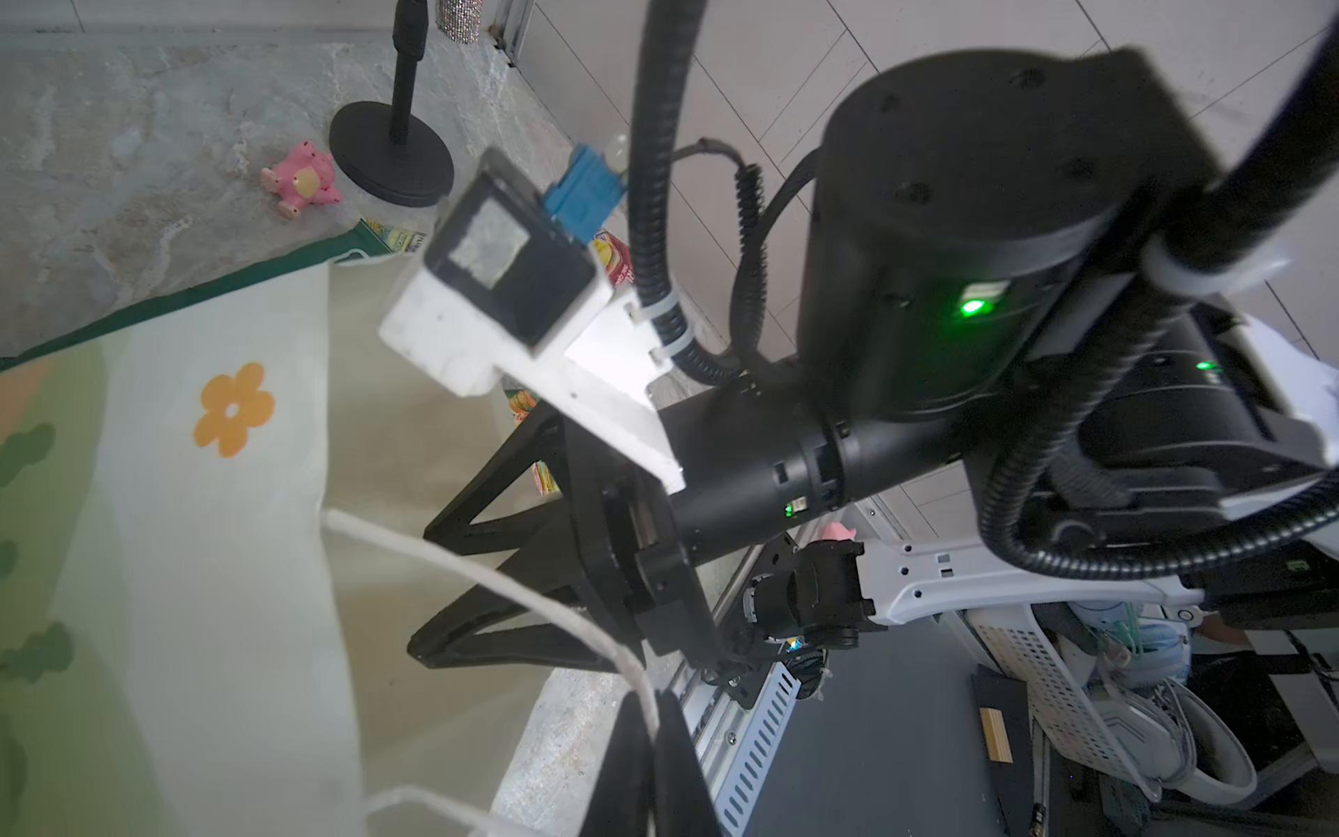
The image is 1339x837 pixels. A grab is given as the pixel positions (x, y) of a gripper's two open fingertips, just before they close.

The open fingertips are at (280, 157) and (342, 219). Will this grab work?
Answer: Yes

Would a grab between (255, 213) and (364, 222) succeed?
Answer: No

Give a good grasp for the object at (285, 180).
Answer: [[273, 157], [337, 220]]

